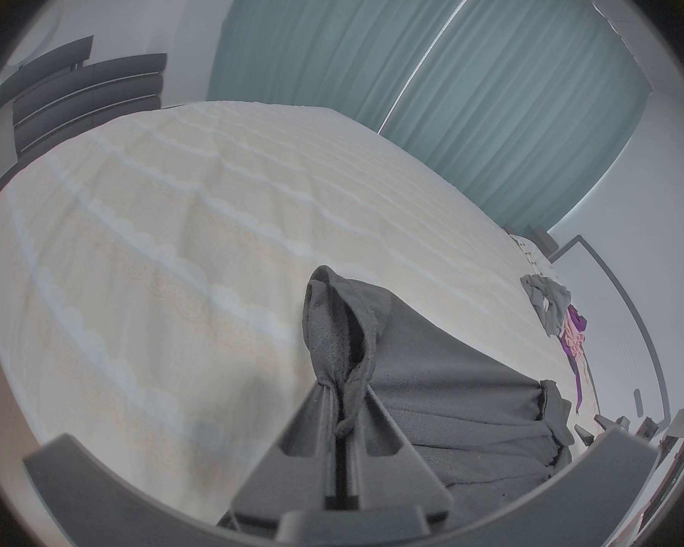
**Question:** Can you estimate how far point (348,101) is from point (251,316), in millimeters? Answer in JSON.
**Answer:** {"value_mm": 1606}

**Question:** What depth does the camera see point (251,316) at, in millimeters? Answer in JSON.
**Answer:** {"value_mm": 125}

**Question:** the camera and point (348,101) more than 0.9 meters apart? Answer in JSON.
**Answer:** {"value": true}

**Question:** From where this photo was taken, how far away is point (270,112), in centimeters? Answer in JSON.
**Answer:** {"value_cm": 45.8}

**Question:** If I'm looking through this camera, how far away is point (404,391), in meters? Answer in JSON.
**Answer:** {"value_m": 0.136}

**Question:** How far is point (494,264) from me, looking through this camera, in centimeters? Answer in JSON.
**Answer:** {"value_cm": 46.8}

